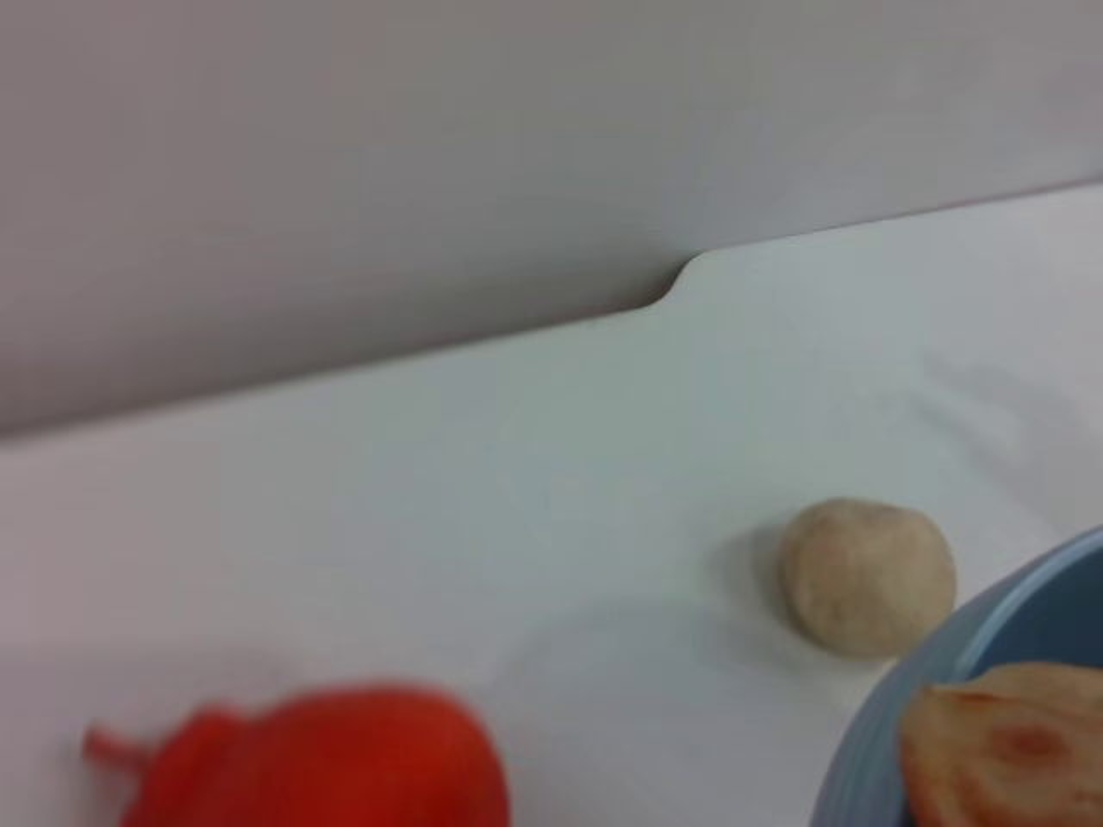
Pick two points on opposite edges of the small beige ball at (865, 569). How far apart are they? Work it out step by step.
True size ≈ 5.3 cm
Opposite edges: (865, 500), (865, 660)
Size in the image = 660 - 500 = 160 px
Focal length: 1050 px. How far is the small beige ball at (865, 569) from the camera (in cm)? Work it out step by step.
Distance from the camera = focal length * true size / size in the image = 1050 * 5.3 / 160 = 34.8 cm
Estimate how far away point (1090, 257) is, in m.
0.609
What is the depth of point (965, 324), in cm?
52.0
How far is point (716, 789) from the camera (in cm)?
31.7
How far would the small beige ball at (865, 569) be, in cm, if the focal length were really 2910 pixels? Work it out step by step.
Distance from the camera = focal length * true size / size in the image = 2910 * 5.3 / 160 = 96.4 cm
